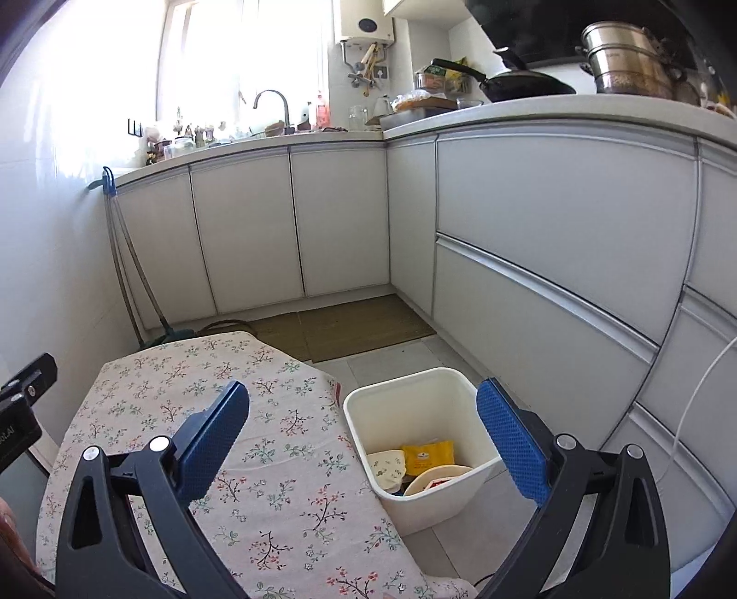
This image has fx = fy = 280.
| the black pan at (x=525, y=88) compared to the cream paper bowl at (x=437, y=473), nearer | the cream paper bowl |
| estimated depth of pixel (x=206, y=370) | 0.528 metres |
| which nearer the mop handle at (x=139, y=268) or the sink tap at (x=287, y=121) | the mop handle |
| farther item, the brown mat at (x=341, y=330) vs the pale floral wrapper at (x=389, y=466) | the brown mat |
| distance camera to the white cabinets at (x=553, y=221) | 0.451 metres |
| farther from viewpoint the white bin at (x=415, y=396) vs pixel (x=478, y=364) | pixel (x=478, y=364) |
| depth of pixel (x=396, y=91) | 1.353 metres |
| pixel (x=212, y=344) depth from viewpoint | 0.607 metres |
